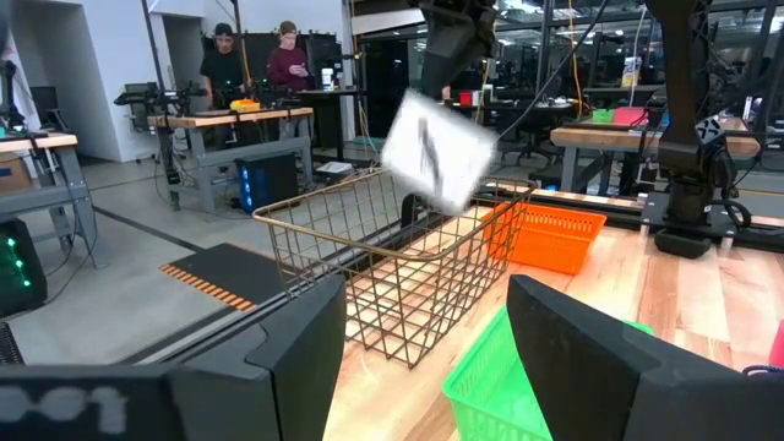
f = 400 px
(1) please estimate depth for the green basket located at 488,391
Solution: Its depth is about 31.3 cm.
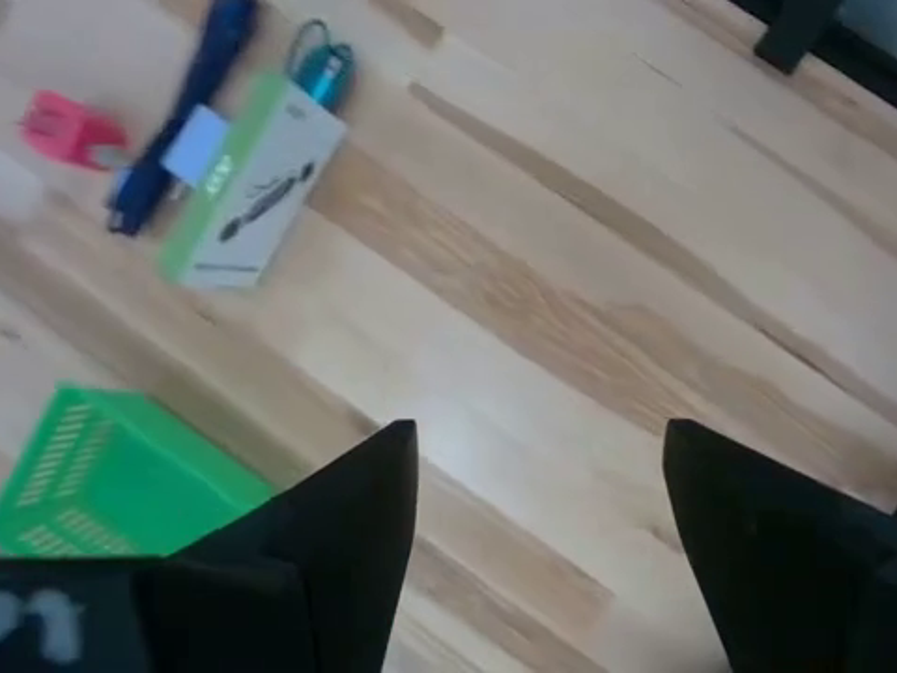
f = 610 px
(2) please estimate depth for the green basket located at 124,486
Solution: Its depth is about 40.2 cm.
